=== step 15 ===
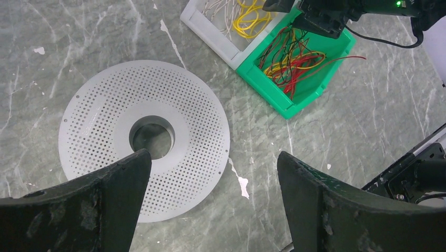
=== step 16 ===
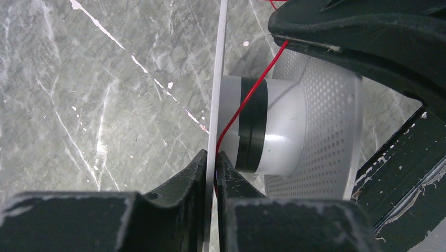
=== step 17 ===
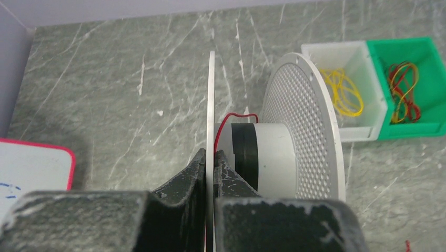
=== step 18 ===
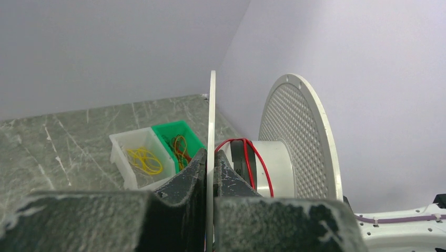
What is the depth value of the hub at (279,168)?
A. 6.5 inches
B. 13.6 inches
A
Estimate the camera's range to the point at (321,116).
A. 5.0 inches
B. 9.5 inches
A
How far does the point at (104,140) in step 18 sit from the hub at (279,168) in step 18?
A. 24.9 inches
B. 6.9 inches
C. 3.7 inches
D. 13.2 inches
A
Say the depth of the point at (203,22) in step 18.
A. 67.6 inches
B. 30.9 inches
B
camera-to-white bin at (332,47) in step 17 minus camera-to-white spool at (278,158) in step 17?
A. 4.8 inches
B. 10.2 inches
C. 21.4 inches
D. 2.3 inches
B
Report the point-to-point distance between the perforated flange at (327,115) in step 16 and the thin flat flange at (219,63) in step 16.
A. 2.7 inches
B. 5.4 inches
A
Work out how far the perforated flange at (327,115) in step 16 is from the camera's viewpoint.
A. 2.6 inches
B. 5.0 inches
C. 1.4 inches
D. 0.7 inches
B
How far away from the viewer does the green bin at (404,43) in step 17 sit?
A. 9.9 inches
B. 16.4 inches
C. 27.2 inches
B
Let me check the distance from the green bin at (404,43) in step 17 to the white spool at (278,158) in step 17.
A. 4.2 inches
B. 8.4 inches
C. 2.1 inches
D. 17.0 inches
D
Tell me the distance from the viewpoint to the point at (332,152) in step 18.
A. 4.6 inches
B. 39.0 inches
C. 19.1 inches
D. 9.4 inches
A
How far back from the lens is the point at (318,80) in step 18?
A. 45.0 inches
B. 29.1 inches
B
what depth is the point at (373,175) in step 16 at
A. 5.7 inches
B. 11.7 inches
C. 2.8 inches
B
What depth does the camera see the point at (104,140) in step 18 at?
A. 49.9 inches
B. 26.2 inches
B
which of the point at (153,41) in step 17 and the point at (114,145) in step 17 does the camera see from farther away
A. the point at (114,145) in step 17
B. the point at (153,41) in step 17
B
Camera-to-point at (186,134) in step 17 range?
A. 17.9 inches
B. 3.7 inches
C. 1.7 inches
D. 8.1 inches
A
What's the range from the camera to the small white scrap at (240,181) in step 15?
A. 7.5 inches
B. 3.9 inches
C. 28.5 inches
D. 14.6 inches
D
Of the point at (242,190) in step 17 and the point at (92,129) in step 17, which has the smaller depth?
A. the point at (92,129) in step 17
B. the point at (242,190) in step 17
B
